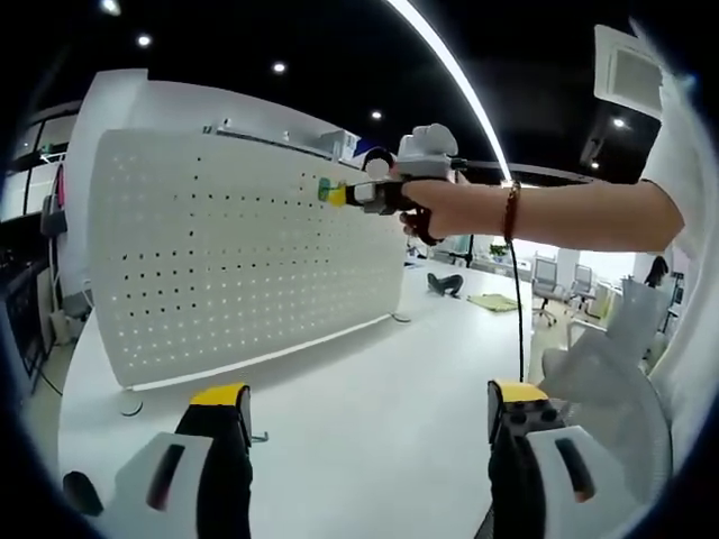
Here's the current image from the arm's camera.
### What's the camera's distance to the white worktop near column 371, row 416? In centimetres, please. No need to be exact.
Roughly 30 cm

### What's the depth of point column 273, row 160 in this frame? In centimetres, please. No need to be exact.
Roughly 32 cm

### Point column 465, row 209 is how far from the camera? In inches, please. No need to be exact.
Roughly 9 in

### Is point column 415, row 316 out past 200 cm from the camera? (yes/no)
No

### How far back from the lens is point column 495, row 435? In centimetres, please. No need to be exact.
Roughly 7 cm

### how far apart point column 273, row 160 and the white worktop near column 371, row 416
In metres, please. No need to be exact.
Roughly 0.41 m

